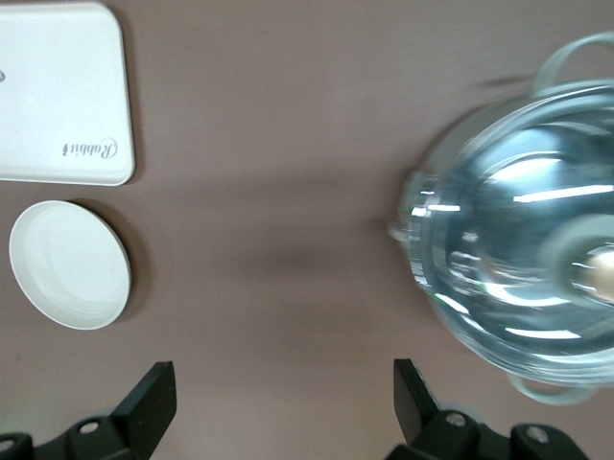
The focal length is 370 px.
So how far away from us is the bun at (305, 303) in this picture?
Bun not found
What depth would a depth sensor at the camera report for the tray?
483 mm
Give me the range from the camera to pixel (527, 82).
377 mm
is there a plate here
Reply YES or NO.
YES
